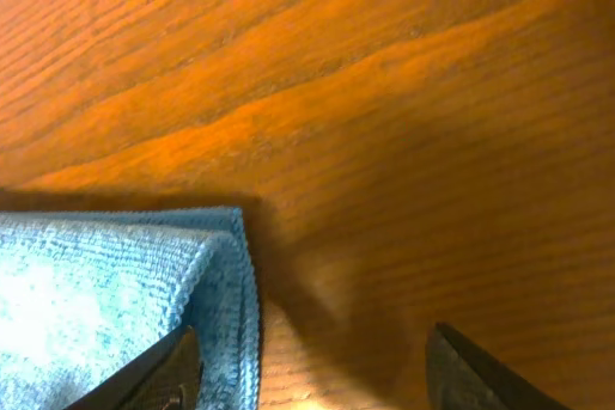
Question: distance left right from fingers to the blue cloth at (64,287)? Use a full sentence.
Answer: The lateral shift required before the jaws line up with the blue cloth is 7.8 centimeters left.

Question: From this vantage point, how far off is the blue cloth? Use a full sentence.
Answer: Looking through the camera, the blue cloth is about 12.4 centimeters away.

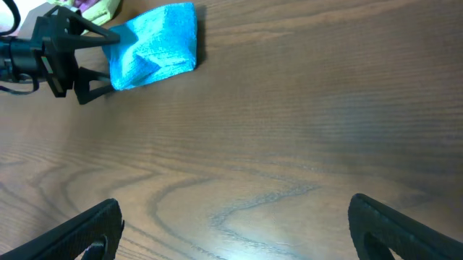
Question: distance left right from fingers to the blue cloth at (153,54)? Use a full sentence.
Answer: The lateral shift required before the jaws line up with the blue cloth is 10.5 centimeters left.

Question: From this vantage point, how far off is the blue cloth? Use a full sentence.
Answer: Looking through the camera, the blue cloth is about 32.0 centimeters away.

